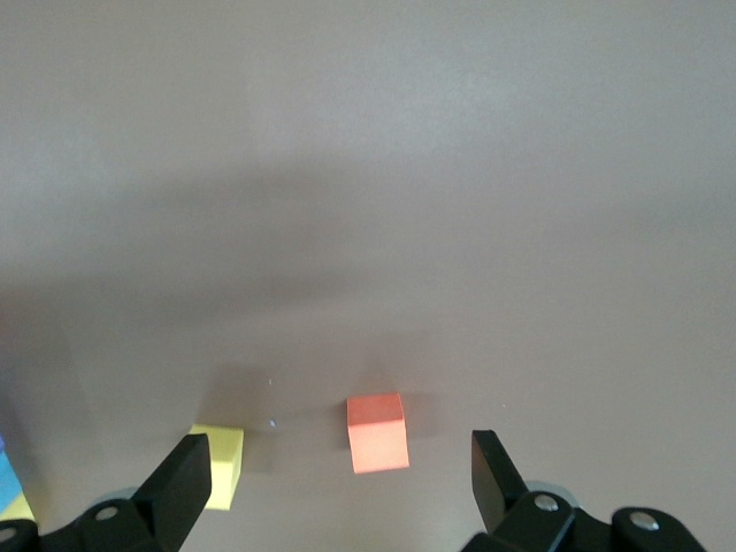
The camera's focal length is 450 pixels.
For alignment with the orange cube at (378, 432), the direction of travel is right.
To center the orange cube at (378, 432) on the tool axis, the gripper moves 23 mm right and 144 mm down.
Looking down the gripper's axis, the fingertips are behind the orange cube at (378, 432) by 302 mm.
